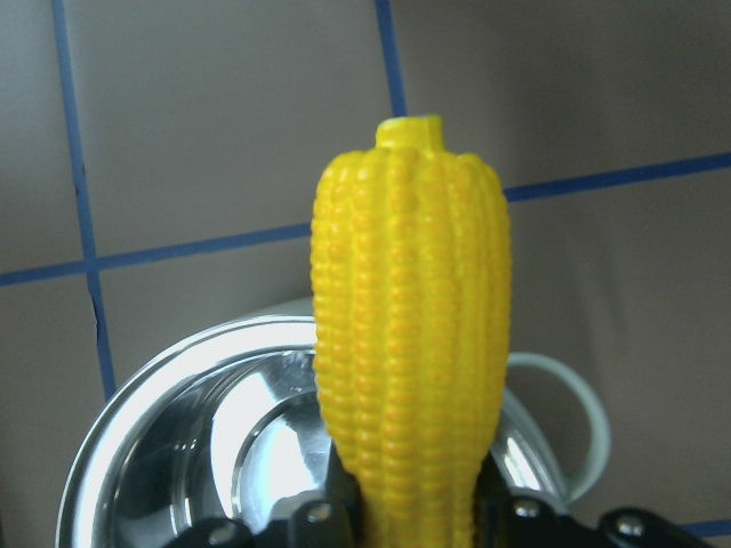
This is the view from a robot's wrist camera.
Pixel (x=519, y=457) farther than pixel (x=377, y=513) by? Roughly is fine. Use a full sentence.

Measured from the camera, pixel (x=519, y=457) sits behind pixel (x=377, y=513) by 0.10 metres.

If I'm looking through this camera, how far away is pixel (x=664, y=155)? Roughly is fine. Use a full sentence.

The range from the camera to pixel (x=664, y=155) is 0.35 metres.

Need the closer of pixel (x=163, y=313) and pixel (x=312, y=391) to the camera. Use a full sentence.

Looking at pixel (x=163, y=313) and pixel (x=312, y=391), the camera sits closer to pixel (x=312, y=391).

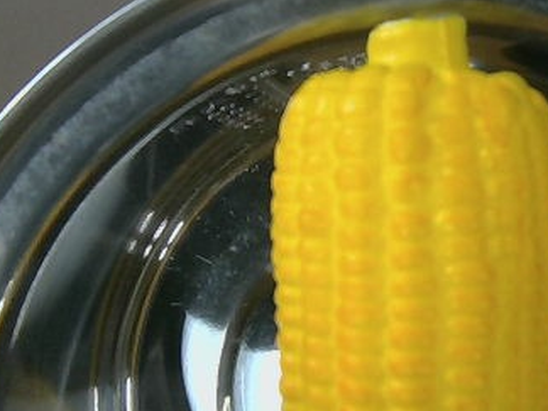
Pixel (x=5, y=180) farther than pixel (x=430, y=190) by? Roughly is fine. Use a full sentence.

Measured from the camera, pixel (x=5, y=180) sits behind pixel (x=430, y=190) by 0.05 metres.

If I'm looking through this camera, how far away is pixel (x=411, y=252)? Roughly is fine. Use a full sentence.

The range from the camera to pixel (x=411, y=252) is 0.12 metres.

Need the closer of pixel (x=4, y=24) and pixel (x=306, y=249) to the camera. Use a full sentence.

Looking at pixel (x=4, y=24) and pixel (x=306, y=249), the camera sits closer to pixel (x=306, y=249).

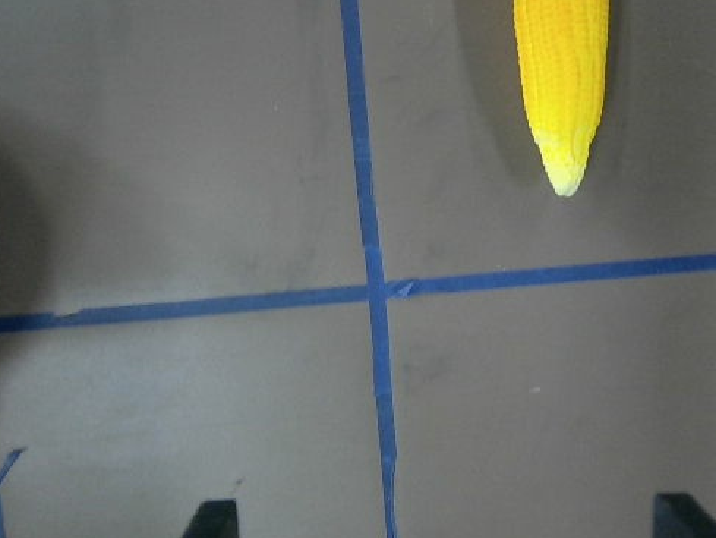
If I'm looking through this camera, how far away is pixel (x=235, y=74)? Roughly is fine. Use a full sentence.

The range from the camera to pixel (x=235, y=74) is 0.38 metres.

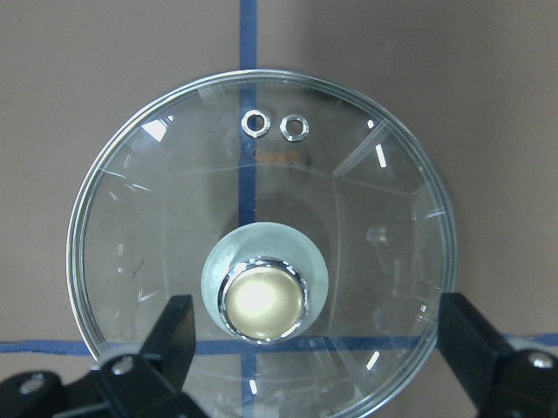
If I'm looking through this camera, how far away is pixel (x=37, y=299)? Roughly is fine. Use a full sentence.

The range from the camera to pixel (x=37, y=299) is 0.25 metres.

